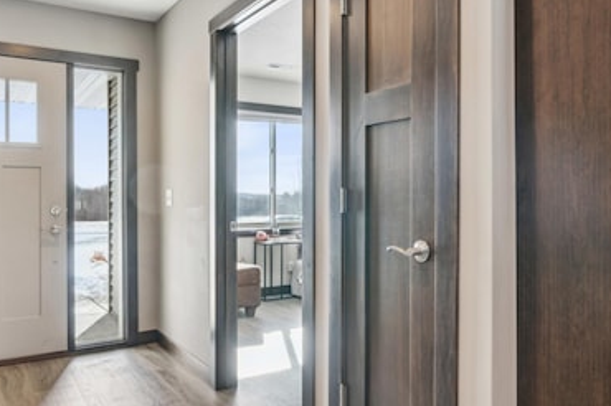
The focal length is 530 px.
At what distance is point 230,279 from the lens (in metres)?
3.23

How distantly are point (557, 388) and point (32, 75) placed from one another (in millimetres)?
3722

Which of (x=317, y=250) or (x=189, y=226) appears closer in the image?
(x=317, y=250)

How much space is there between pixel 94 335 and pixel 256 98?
320cm

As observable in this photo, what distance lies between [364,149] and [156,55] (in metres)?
2.75

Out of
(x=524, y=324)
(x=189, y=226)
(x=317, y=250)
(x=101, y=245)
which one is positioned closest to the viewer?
(x=524, y=324)

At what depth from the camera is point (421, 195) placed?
1.76m

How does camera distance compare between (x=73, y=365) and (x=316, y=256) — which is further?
(x=73, y=365)

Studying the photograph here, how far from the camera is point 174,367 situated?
11.8ft

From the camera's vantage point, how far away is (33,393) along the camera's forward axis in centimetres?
309

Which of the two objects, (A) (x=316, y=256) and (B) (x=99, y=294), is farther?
(B) (x=99, y=294)

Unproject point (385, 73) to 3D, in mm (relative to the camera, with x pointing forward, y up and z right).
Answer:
(1943, 470, 289)

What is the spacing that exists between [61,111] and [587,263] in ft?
11.6

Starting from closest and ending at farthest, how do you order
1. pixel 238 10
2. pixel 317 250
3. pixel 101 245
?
pixel 317 250, pixel 238 10, pixel 101 245

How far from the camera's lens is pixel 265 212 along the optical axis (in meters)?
6.51

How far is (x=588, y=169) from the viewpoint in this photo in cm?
141

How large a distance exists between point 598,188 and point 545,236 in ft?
0.65

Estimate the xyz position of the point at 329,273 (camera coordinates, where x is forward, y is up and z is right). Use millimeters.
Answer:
(2200, -289, 97)

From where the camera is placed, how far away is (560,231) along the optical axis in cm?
148

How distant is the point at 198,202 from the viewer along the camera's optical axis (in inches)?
136

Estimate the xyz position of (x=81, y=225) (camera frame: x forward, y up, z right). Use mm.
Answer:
(3997, -169, -1697)

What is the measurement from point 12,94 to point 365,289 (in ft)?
9.83

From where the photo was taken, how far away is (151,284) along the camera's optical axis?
415 centimetres
